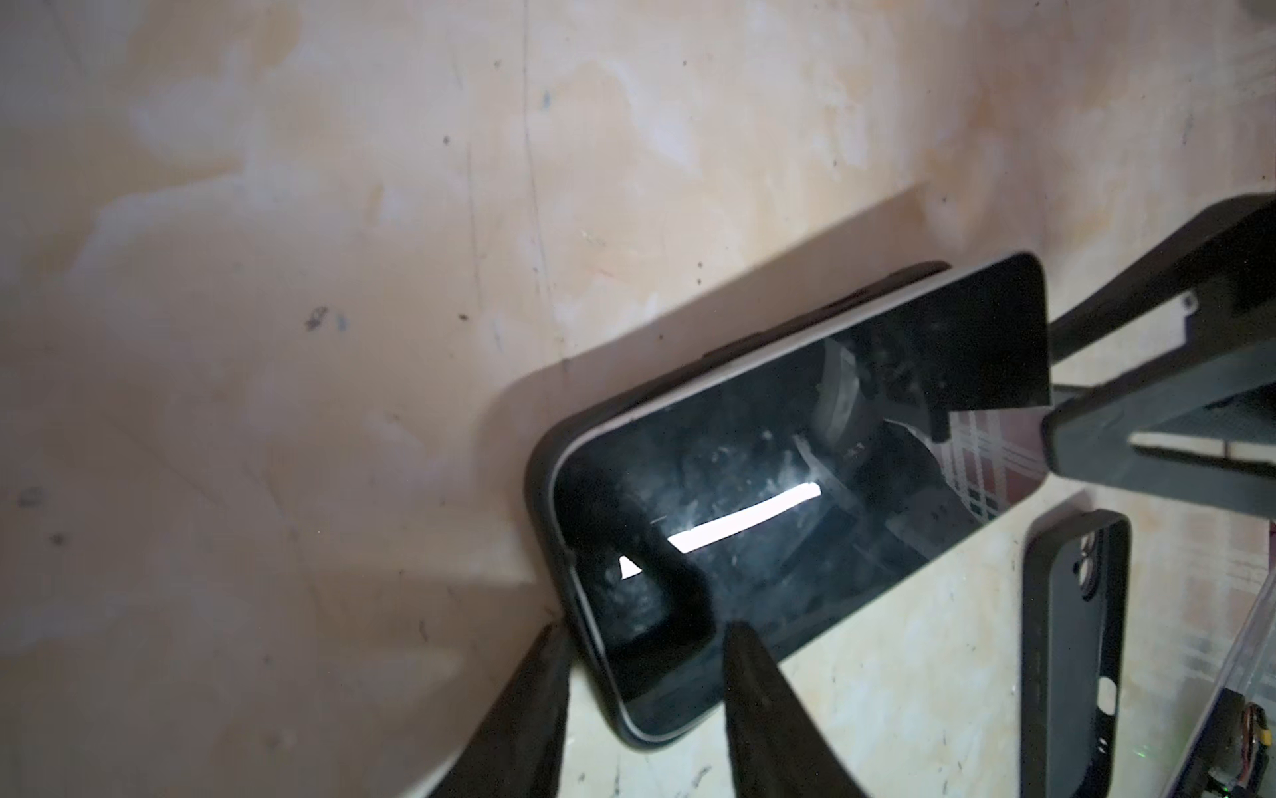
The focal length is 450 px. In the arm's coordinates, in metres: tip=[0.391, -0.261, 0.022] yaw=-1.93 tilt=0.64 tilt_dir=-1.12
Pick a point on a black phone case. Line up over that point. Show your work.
Black phone case: pixel (1074, 627)
Where the gripper would land: (641, 652)
Gap right in the image ~ 0.237 m
Gap up in the image ~ -0.057 m (measured parallel to the ground, though from here the point appears above the landing spot)
Image right, in the arm's axes = (cos(yaw), sin(yaw)) = (cos(-1.93), sin(-1.93)) = (-0.352, -0.936)
Image up, in the arm's axes = (-sin(yaw), cos(yaw)) = (0.936, -0.352)
Move = gap right * image right + gap up * image up = 0.237 * (-0.352, -0.936) + (-0.057) * (0.936, -0.352) = (-0.137, -0.202) m
Target = tip + move = (0.391, -0.261) + (-0.137, -0.202) = (0.254, -0.463) m
Distance to move = sqrt((-0.137)**2 + (-0.202)**2) = 0.244 m
Lined up before moving (within 0.02 m)? 0.244 >= 0.02, so no
